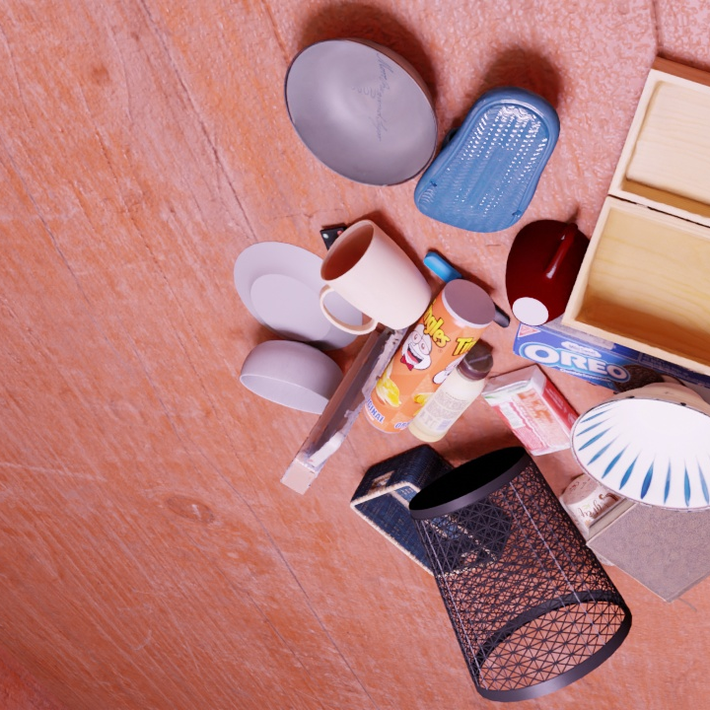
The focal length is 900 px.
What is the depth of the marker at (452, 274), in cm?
98.5
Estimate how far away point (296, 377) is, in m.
1.116
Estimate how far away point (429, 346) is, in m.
0.984
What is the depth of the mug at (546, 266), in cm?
87.7
